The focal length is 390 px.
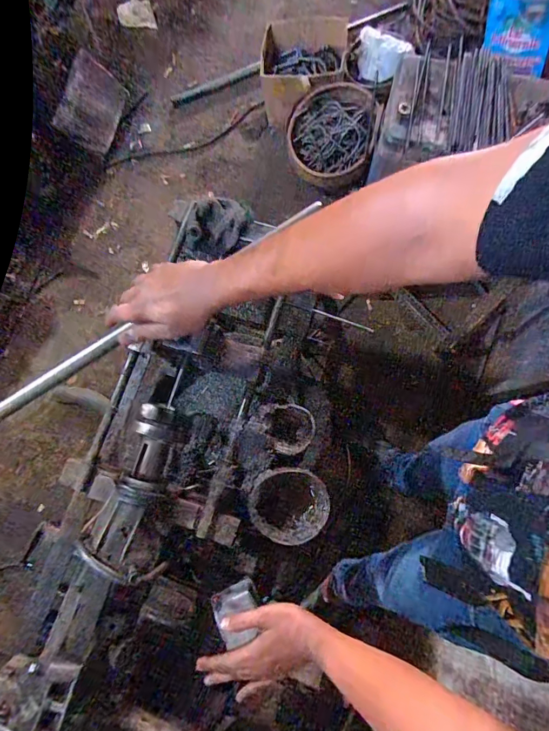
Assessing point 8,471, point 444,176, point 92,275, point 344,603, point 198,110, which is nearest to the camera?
point 444,176

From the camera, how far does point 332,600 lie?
3.593 feet

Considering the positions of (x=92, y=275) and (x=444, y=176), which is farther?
(x=92, y=275)

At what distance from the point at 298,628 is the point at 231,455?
0.25m

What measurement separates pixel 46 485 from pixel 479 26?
94.64 inches

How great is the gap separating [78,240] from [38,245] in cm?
14.0

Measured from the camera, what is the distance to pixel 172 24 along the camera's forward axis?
1.79 m

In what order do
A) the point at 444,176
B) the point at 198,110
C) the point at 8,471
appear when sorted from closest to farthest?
the point at 444,176, the point at 8,471, the point at 198,110

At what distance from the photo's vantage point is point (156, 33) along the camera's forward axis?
1822mm

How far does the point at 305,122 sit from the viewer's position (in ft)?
4.61

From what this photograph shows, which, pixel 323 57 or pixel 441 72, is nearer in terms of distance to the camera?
pixel 441 72

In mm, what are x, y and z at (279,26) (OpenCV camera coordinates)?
(19, -1244, 1441)

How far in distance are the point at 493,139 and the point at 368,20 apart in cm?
102.9

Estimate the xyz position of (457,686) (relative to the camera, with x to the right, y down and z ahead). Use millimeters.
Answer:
(404, 710, 868)

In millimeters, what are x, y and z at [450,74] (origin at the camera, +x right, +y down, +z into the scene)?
(507, -837, 1130)

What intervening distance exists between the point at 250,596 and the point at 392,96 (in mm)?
1332

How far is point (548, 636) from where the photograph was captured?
292 mm

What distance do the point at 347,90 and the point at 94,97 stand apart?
0.96 metres

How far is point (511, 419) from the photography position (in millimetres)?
523

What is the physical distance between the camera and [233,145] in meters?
1.58

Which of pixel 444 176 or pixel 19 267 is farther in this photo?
pixel 19 267

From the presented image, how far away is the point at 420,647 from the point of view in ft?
3.29

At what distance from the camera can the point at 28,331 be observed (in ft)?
4.58
